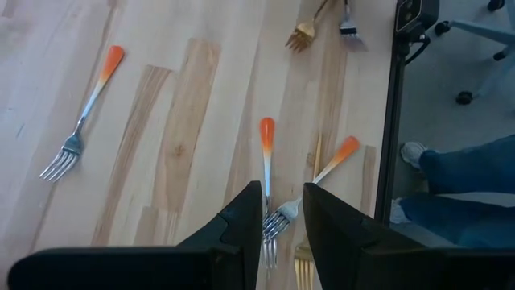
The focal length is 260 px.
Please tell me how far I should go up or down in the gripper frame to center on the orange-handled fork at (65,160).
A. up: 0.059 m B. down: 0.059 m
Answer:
B
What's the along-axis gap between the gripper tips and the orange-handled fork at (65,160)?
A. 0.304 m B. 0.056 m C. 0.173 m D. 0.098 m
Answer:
C
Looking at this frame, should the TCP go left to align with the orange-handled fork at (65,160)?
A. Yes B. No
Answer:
A
